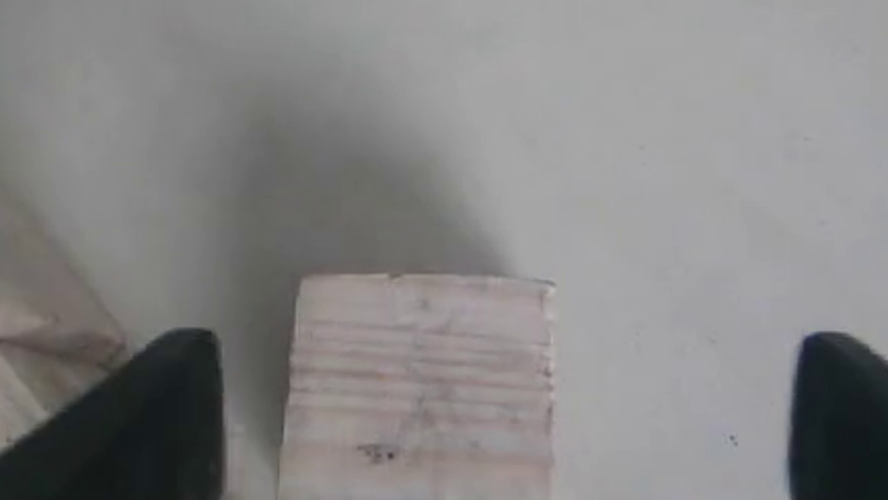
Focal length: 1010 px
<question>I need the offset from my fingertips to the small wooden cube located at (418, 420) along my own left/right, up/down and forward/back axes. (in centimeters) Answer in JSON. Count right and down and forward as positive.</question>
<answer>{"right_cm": -1.5, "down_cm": 4.4, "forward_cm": 5.4}</answer>
